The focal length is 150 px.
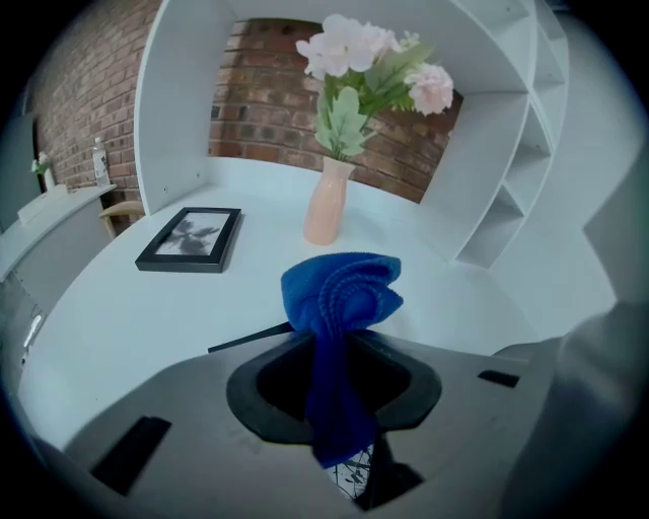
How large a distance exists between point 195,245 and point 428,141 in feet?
2.29

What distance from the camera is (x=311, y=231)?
0.23 metres

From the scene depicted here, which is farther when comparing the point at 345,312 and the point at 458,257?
the point at 458,257

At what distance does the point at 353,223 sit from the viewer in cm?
35.2

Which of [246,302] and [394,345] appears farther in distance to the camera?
[246,302]

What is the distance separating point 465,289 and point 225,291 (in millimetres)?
424

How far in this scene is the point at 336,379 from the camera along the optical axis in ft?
0.27

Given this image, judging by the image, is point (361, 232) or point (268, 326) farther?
point (361, 232)

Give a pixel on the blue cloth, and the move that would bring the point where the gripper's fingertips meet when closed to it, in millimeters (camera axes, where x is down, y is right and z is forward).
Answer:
(341, 294), offset (-29, 1, -12)

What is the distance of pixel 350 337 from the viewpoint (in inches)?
3.44

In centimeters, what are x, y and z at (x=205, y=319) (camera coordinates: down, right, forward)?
(5.6, -10.8, 10.9)

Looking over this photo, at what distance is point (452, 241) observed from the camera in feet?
1.11

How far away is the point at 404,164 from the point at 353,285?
55.6cm

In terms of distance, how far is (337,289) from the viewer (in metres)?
0.10

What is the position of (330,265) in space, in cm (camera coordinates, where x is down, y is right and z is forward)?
(0.5, 0.2, 10.2)

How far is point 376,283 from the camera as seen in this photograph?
0.331 ft

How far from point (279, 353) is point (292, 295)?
0.149 ft

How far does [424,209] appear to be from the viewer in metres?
0.45
